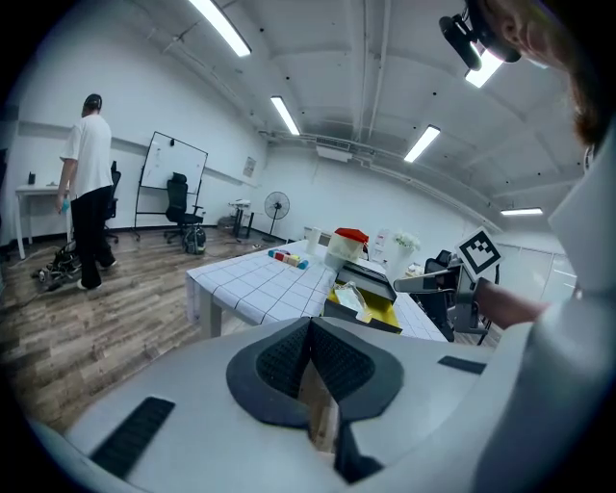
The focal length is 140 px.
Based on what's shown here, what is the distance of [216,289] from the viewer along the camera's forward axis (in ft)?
1.019

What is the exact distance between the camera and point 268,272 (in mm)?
495

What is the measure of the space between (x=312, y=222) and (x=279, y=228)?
1.063 metres

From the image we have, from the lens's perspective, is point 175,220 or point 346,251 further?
point 175,220

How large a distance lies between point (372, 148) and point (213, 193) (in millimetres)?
3957

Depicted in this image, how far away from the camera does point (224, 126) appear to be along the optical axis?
99.76 inches

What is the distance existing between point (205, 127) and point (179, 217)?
1.980 meters

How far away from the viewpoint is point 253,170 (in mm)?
4114

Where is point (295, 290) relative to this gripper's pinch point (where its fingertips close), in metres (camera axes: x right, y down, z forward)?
(-0.051, 0.083, 0.324)

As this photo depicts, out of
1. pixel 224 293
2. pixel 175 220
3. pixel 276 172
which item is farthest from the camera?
pixel 276 172

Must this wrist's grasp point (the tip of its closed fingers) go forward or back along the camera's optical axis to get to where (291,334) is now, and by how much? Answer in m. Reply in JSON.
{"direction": "back", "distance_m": 0.027}

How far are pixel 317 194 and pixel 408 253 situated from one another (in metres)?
3.883

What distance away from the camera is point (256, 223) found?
15.146ft

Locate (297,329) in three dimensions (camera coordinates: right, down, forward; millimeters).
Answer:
(-7, 56, 90)

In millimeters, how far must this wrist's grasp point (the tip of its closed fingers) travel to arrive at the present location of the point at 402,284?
213

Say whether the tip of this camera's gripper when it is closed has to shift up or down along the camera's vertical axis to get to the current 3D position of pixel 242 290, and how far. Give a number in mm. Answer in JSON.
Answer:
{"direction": "down", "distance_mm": 59}

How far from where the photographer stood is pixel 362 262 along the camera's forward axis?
119.7cm

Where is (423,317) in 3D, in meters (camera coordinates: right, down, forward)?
(0.465, 0.289, 0.463)

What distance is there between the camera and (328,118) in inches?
112.39

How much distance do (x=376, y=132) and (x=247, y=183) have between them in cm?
385.2

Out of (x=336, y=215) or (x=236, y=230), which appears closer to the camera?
(x=236, y=230)

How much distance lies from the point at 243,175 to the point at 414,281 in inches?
182.61

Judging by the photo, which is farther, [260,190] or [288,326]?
[260,190]

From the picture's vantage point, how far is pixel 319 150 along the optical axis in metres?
3.570

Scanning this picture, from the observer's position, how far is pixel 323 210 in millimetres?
4138

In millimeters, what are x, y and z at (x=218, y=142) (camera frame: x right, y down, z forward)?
(-2081, -2362, 2594)

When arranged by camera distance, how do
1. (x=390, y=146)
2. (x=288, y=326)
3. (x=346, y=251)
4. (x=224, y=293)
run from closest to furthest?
(x=288, y=326)
(x=224, y=293)
(x=346, y=251)
(x=390, y=146)
